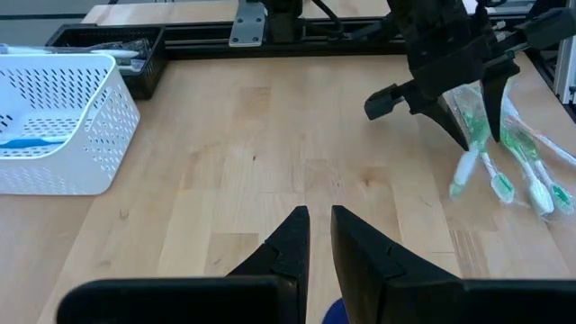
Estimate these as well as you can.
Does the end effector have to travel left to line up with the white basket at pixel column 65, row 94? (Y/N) Y
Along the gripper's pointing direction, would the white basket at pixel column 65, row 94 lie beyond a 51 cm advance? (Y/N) N
